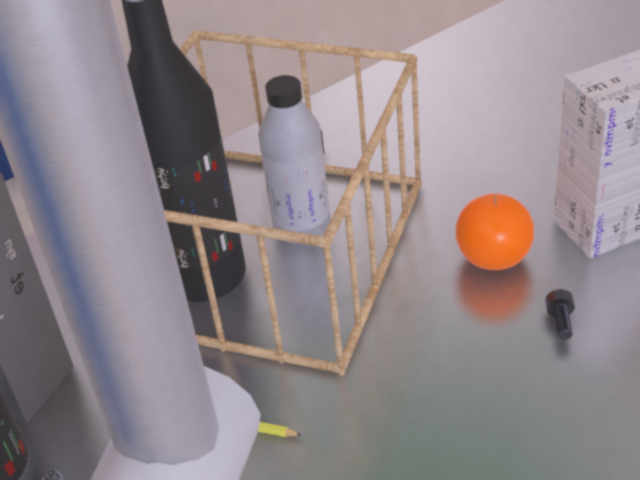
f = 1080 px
Input: Quick check: how far is the bottle near column 293, row 160 from the bolt near column 561, row 311? Answer in a sentence.
Output: The 3D distance between the bottle near column 293, row 160 and the bolt near column 561, row 311 comes to 10.1 in.
Input: Quick check: how far is the spot at pixel column 184, row 374 from the spot at pixel column 599, row 301? Answer in a sentence.
Output: The 3D distance between the spot at pixel column 184, row 374 and the spot at pixel column 599, row 301 comes to 17.8 in.
Input: Quick check: how far is the spot at pixel column 226, row 65 from the spot at pixel column 0, row 431? Answer in a sentence.
Output: The 3D distance between the spot at pixel column 226, row 65 and the spot at pixel column 0, row 431 comes to 81.2 in.
Input: Quick check: how far is the spot at pixel column 331, row 281 from the spot at pixel column 621, row 175? Answer in a sentence.
Output: The 3D distance between the spot at pixel column 331, row 281 and the spot at pixel column 621, row 175 comes to 10.6 in.
Input: Less than 49 in from the camera: is that where the bolt near column 561, row 311 is? Return a boolean.
Output: True
